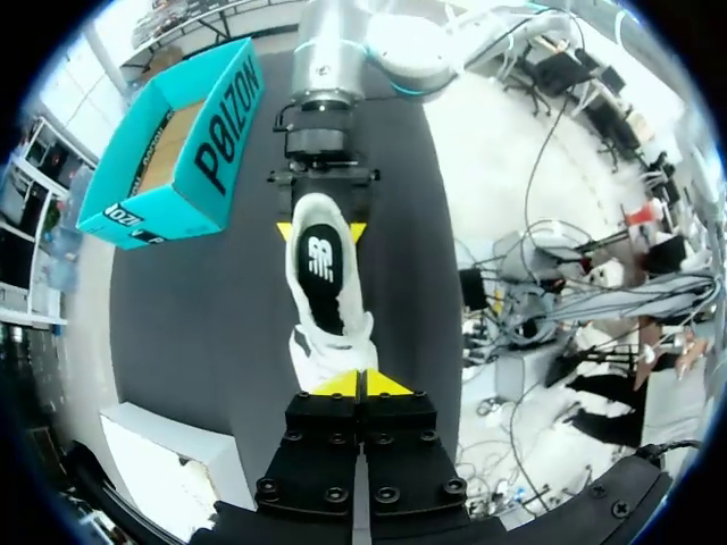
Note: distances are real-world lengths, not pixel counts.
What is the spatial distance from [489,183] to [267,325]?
1.540 metres

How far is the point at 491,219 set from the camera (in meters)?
1.273

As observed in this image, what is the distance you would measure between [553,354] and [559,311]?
0.224 metres

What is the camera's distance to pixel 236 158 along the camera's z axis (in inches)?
13.77

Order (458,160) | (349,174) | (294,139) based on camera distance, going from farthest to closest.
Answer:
1. (458,160)
2. (349,174)
3. (294,139)

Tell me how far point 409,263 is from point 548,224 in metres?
1.614

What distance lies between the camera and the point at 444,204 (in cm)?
38.4

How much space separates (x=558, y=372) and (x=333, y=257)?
3.609ft

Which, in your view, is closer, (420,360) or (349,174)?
(349,174)

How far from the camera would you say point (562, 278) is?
87.1cm

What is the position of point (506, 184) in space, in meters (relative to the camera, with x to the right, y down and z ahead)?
(0.971, -0.641, 1.340)

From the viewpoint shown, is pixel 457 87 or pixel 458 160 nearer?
pixel 458 160

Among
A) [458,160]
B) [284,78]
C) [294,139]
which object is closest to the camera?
[294,139]

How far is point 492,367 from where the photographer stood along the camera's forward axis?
971 mm

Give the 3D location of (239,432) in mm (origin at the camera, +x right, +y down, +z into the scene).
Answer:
(-200, 247, 289)

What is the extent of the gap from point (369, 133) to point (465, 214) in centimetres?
103.6

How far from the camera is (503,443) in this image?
3.329ft

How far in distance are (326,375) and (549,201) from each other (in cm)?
198.4

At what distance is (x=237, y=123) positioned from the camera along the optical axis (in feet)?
1.065

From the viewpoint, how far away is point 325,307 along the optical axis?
1.000 feet

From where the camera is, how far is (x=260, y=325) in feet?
1.063

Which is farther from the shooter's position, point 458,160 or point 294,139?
point 458,160

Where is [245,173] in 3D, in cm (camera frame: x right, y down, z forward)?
(-21.1, -18.8, 36.3)
